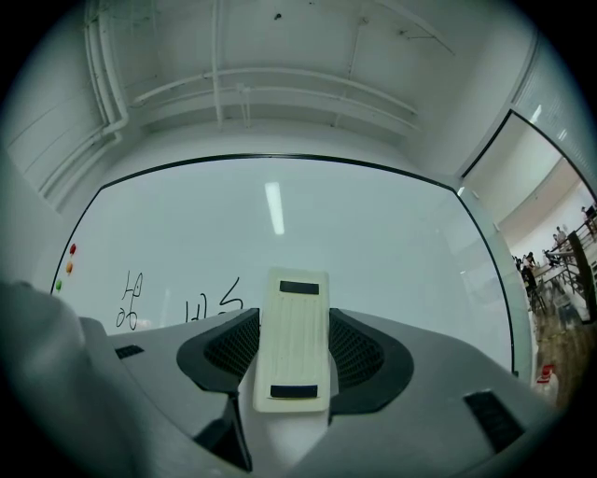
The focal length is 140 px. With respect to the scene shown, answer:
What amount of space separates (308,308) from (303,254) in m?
0.063

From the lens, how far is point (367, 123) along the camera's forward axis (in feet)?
4.858

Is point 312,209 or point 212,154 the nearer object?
point 312,209

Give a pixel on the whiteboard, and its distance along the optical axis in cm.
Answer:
[373, 243], 17.0 cm

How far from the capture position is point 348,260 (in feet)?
0.506

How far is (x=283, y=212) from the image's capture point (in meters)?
0.184

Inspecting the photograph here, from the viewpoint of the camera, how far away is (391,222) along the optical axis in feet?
0.627

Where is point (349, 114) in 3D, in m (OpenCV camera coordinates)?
(0.632, -1.488, 1.297)

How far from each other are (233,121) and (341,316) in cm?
206.2

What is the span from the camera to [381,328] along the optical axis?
0.068m

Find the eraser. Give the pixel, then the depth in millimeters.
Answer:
(294, 341), 95 millimeters

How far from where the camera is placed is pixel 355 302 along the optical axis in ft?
0.427

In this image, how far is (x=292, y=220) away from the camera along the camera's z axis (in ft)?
0.584

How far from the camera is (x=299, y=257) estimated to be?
0.502ft

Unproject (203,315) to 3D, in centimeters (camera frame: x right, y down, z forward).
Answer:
(-9.0, 7.4, 11.3)

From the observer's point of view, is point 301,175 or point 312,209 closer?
point 312,209

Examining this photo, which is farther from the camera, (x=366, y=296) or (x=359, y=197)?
(x=359, y=197)

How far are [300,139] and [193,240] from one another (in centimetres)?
141.0

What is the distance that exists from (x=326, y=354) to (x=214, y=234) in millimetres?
173
